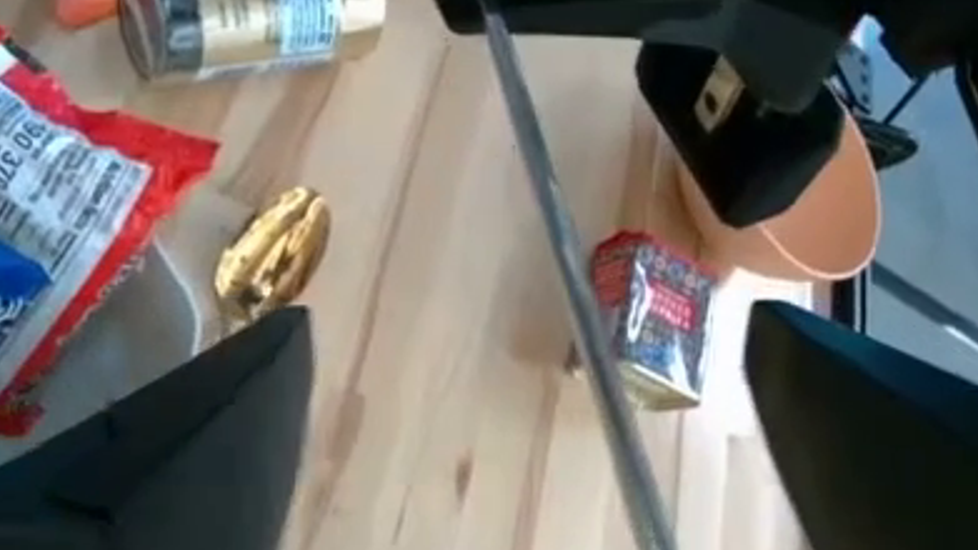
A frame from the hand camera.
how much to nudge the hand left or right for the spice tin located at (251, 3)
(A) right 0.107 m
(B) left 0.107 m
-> B
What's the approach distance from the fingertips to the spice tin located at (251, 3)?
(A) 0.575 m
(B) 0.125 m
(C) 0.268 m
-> C
